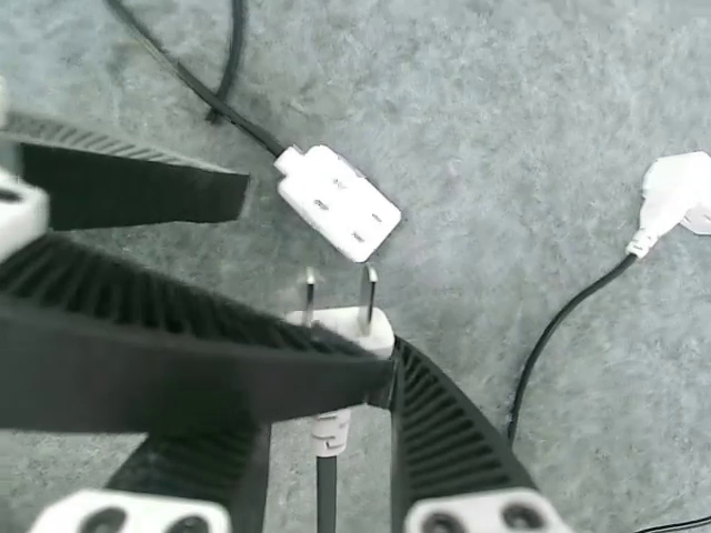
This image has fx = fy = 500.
> From where the camera is, is the white outlet socket at 339,205 the more distant one compared to the spot at pixel 243,498? Answer yes or no.
yes
> Distance from camera to the spot at pixel 428,228: does it exceed 5.1 inches? Answer yes or no.
yes
> Relative to the camera, is the spot at pixel 19,343 farther off than the spot at pixel 246,280? Answer yes or no.
no
> For the spot at pixel 270,84 and the spot at pixel 43,177, which is farther from the camera?
the spot at pixel 270,84
> Along the viewing direction, how far away is the spot at pixel 367,485?
9.9 inches
